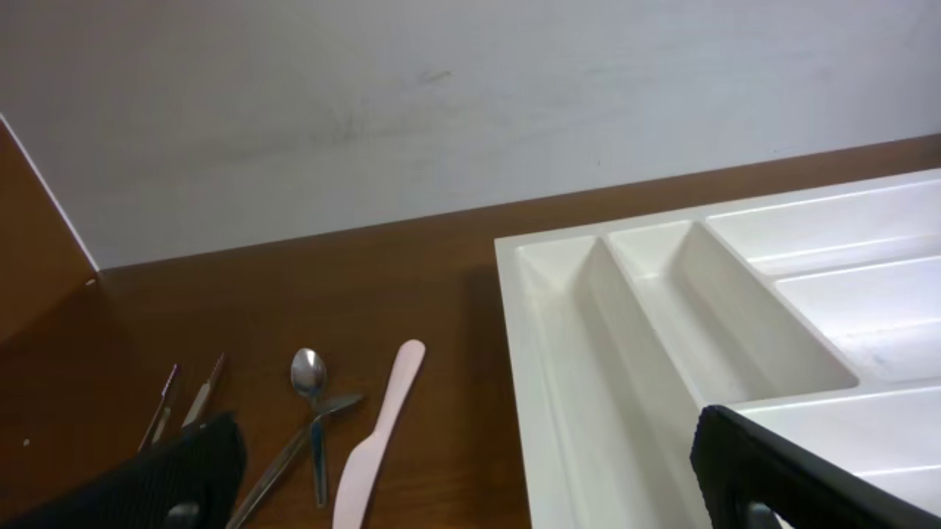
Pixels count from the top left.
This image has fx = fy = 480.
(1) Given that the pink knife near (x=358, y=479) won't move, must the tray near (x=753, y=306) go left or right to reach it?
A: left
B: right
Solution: A
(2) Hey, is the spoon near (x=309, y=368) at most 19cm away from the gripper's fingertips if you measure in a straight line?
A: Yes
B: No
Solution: B
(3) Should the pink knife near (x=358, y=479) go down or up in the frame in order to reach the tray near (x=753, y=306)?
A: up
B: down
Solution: A
